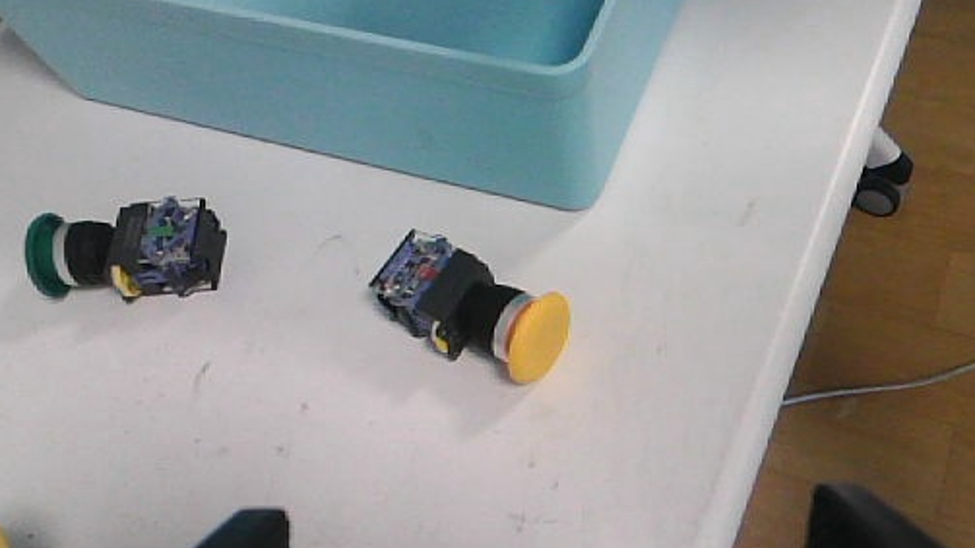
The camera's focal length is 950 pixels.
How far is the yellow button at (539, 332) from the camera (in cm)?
38.0
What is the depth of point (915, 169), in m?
1.425
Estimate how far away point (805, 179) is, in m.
0.426
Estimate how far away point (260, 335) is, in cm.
41.7
